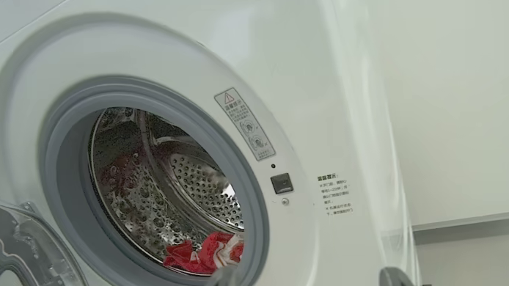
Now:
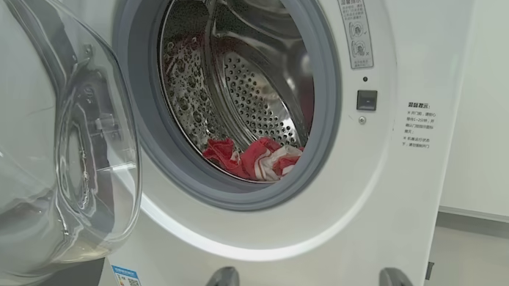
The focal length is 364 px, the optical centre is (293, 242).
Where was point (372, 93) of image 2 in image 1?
[285, 176]
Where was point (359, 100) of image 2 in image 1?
[275, 185]
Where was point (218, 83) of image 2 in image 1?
[171, 183]
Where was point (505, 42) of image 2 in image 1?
[422, 61]
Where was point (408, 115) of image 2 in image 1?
[322, 188]
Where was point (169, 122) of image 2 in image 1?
[124, 245]
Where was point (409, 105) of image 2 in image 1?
[319, 179]
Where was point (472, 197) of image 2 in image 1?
[448, 207]
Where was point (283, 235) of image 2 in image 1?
out of view
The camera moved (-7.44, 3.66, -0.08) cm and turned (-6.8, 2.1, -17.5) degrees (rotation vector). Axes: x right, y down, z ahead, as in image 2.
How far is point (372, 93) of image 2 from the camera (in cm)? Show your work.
Match in image 1: (285, 176)
Lens distortion: small
Without the rotation = (285, 176) rotated by (6.8, -2.1, 17.5) degrees = (299, 129)
Shift in x = 299 - 372 = -73 px
Pixels from centre = 299 - 293 = 6 px
Depth = (focal length * move right - pixels from centre * move ahead) / shift = (364 * (-7.44) - 6 * (-0.08)) / (-73) = (-2708.16 - (-0.48)) / (-73) = -2707.68 / (-73) = 37.1 cm
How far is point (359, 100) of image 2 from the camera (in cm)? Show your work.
Match in image 1: (275, 185)
Lens distortion: small
Without the rotation = (275, 185) rotated by (6.8, -2.1, 17.5) degrees = (286, 135)
Shift in x = 286 - 359 = -73 px
Pixels from centre = 286 - 293 = -7 px
Depth = (focal length * move right - pixels from centre * move ahead) / shift = (364 * (-7.44) - (-7) * (-0.08)) / (-73) = (-2708.16 - 0.56) / (-73) = -2708.72 / (-73) = 37.1 cm
